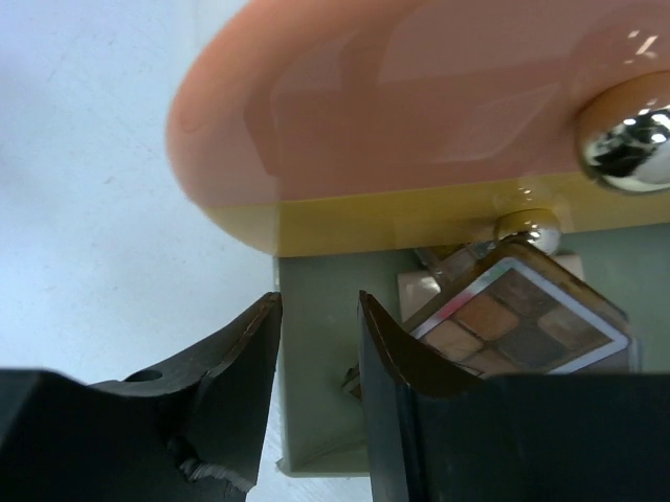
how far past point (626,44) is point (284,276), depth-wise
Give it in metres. 0.137
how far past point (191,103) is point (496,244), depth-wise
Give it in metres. 0.069
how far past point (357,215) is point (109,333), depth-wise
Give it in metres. 0.173
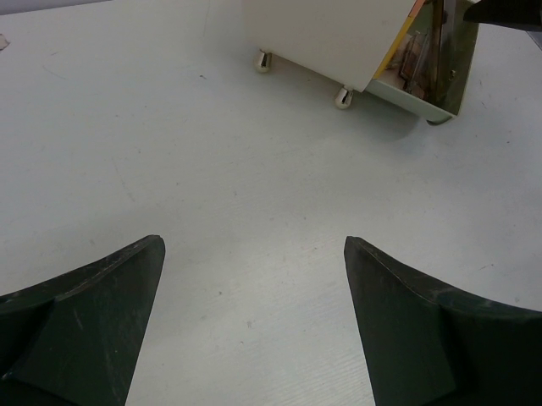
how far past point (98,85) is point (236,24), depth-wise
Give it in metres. 0.071
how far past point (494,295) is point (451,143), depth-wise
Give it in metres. 0.075
